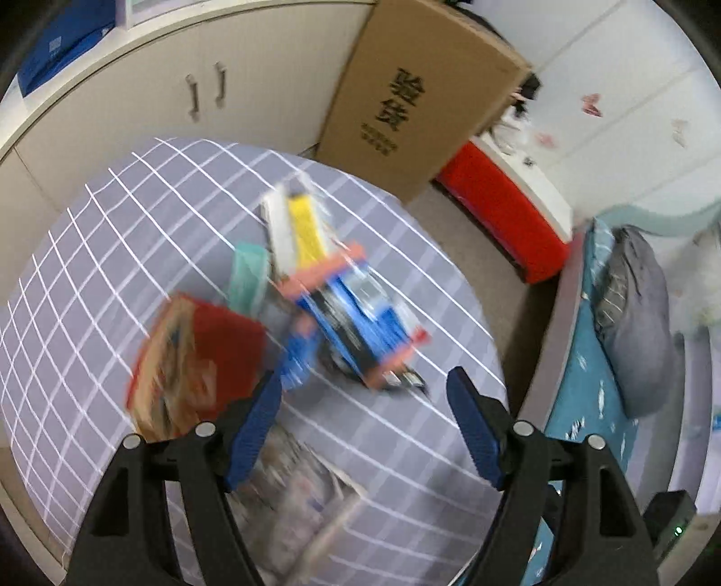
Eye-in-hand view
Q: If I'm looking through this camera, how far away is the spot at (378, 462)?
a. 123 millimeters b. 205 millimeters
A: b.
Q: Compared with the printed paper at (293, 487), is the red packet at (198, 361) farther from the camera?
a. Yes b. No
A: b.
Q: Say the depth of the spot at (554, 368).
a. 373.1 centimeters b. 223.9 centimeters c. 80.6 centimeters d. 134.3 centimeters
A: c.
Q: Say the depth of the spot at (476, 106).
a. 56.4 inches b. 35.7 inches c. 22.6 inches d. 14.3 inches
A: c.
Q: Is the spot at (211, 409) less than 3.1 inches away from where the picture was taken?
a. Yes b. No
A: b.
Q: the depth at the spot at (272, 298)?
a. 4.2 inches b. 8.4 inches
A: b.
